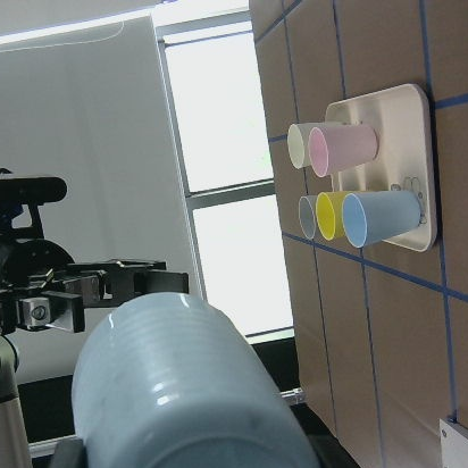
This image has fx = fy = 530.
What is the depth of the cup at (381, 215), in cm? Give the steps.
Actual size: about 6.3 cm
Edges: (373, 192), (388, 236)
Apparent size = sqrt((388 - 373)^2 + (236 - 192)^2) = 46 px
Distance from the camera = focal length * actual size / apparent size = 530 * 6.3 / 46 = 72.6 cm
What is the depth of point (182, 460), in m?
0.120
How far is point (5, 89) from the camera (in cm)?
219.4
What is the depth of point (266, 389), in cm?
13.5
